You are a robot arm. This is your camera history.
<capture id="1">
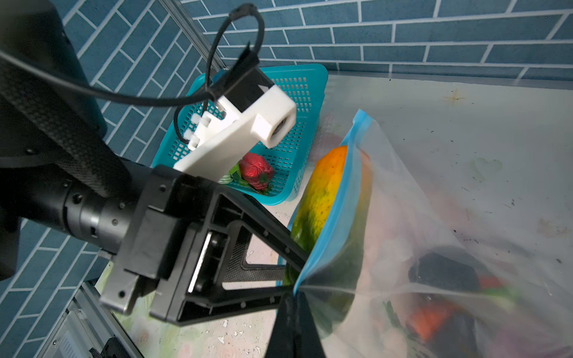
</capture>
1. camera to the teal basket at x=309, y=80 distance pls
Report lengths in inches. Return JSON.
{"value_in": 15}
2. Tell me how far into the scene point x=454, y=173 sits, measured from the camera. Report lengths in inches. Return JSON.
{"value_in": 13}
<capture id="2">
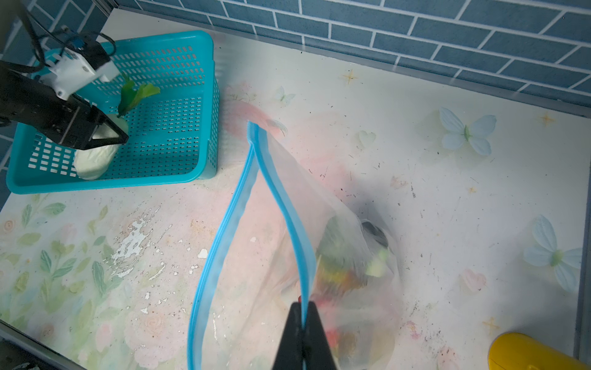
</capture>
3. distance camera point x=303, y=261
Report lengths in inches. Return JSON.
{"value_in": 4}
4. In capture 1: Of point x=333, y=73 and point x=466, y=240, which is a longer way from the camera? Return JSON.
{"value": "point x=333, y=73"}
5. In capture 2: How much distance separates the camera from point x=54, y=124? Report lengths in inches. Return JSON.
{"value_in": 11}
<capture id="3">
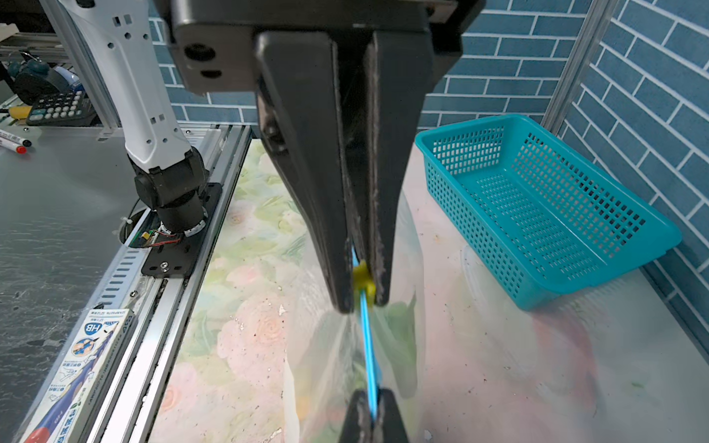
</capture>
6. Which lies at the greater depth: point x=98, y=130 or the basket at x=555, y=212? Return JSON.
{"value": "point x=98, y=130"}
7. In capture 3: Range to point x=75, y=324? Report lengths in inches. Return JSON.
{"value_in": 18}
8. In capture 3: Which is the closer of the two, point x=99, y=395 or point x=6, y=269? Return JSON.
{"value": "point x=99, y=395"}
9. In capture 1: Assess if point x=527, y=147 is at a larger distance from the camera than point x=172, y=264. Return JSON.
{"value": true}
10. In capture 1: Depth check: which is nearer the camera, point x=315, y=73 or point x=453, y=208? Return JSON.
{"value": "point x=453, y=208"}
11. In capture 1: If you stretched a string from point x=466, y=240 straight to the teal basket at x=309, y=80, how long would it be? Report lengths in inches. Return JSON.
{"value_in": 14}
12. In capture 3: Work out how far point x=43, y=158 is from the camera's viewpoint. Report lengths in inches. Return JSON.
{"value_in": 27}
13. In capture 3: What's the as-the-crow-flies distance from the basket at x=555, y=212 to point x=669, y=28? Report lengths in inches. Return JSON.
{"value_in": 13}
